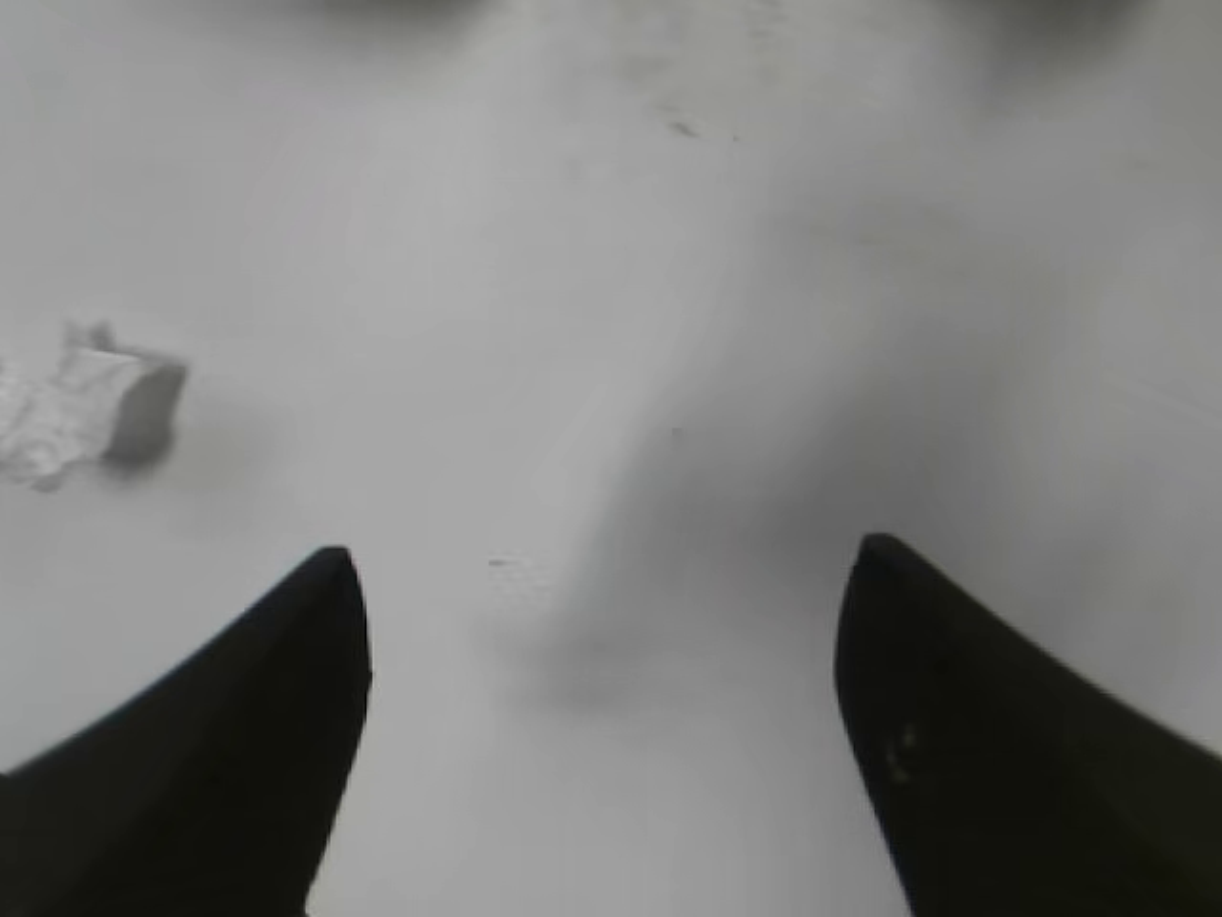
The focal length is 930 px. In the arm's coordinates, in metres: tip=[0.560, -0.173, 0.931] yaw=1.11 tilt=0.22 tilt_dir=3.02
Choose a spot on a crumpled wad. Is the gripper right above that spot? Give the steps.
Crumpled wad: at (86, 405)
Going straight down, the gripper lands at: (634, 405)
Error right in the image ~ -0.144 m
Error up in the image ~ 0.001 m
Image right, in the arm's axes = (cos(yaw), sin(yaw)) = (cos(1.11), sin(1.11)) = (0.445, 0.896)
Image up, in the arm's axes = (-sin(yaw), cos(yaw)) = (-0.896, 0.445)
Move = error right * image right + error up * image up = -0.144 * (0.445, 0.896) + 0.001 * (-0.896, 0.445) = (-0.065, -0.129) m
Target = tip + move = (0.560, -0.173) + (-0.065, -0.129) = (0.495, -0.302) m
Length of the move = sqrt((-0.065)**2 + (-0.129)**2) = 0.144 m
Lined up (within 0.02 m)? 0.144 >= 0.02, so no
